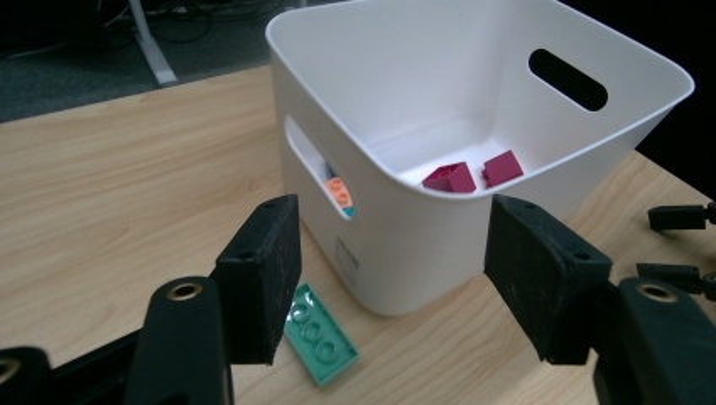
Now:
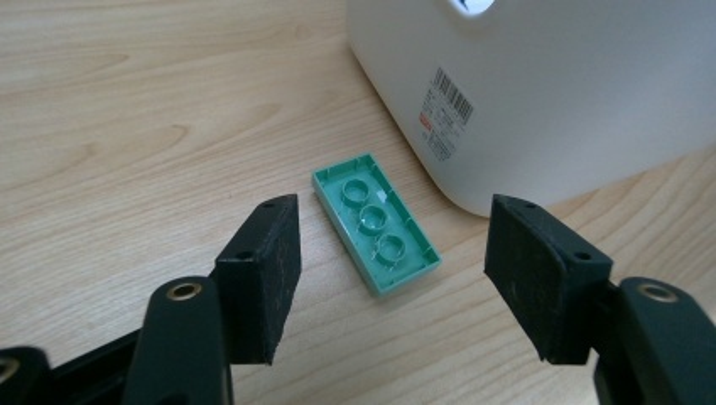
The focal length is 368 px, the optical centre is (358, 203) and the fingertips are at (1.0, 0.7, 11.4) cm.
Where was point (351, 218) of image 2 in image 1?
[297, 332]
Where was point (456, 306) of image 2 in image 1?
[376, 382]
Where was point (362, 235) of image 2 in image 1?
[305, 343]
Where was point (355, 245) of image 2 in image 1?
[301, 352]
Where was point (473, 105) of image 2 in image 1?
[359, 261]
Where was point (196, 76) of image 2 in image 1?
[179, 236]
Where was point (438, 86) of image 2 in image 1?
[340, 245]
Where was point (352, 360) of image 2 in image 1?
out of view
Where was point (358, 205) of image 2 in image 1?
[301, 322]
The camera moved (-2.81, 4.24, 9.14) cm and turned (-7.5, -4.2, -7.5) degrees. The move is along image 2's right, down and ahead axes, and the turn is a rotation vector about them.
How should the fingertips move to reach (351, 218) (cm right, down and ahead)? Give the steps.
Same point in image 1: (297, 332)
Lens distortion: small
Without the rotation = (297, 332) rotated by (7.5, 4.2, 7.5) degrees = (314, 272)
Shift in y = 272 - 218 = 54 px
Pixels from centre = 272 - 203 = 69 px
Depth = (focal length · move down - pixels from centre · move ahead) / shift = (368 · 4.24 - 69 · 9.14) / 54 = (1560.32 - 630.66) / 54 = 929.66 / 54 = 17.2 cm
Right of the camera = (x - centre x) · depth / focal length = (351 - 358) · 17.2 / 368 = -0.3 cm
Down from the camera = (y - centre y) · depth / focal length = (218 - 203) · 17.2 / 368 = 0.7 cm
From the fingertips = (right, down, depth) - fingertips = (-0.3, 0.7, 17.2) - (1.0, 0.7, 11.4) = (-1.3, 0.0, 5.8) cm
Between the fingers? no
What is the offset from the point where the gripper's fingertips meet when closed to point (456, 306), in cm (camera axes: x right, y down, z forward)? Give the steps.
Same point in image 1: (376, 382)
Lens distortion: small
Without the rotation = (376, 382) rotated by (7.5, 4.2, 7.5) degrees = (382, 329)
Shift in x = 382 - 456 = -74 px
Pixels from centre = 382 - 358 = 24 px
Depth = (focal length · move right - pixels from centre · move ahead) / shift = (368 · (-2.81) - 24 · 9.14) / (-74) = (-1034.08 - 219.36) / (-74) = -1253.44 / (-74) = 16.9 cm
Right of the camera = (x - centre x) · depth / focal length = (456 - 358) · 16.9 / 368 = 4.5 cm
Down from the camera = (y - centre y) · depth / focal length = (306 - 203) · 16.9 / 368 = 4.7 cm
From the fingertips = (right, down, depth) - fingertips = (4.5, 4.7, 16.9) - (1.0, 0.7, 11.4) = (3.5, 4.0, 5.5) cm
Between the fingers? no
